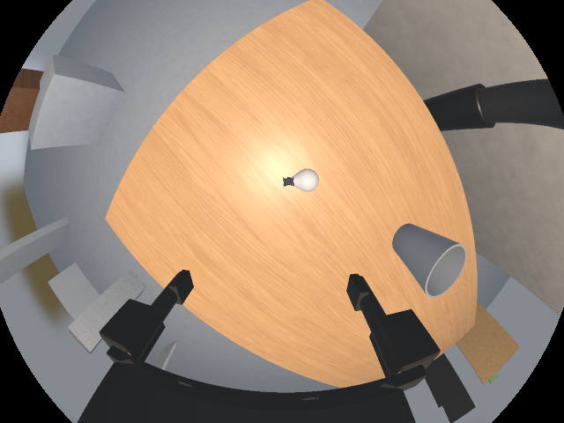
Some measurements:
claw alignment to the bulb: 30 mm to the right, 50 mm up.
forward reach from the gripper tips to the cup: 52 mm.
Image-frame vertical shift to point the gripper at point <235, 52>: Up.
fingertip offset to point <418, 174>: 201 mm to the right, 64 mm up, 132 mm forward.
point <331, 144> separation from fingertips: 174 mm.
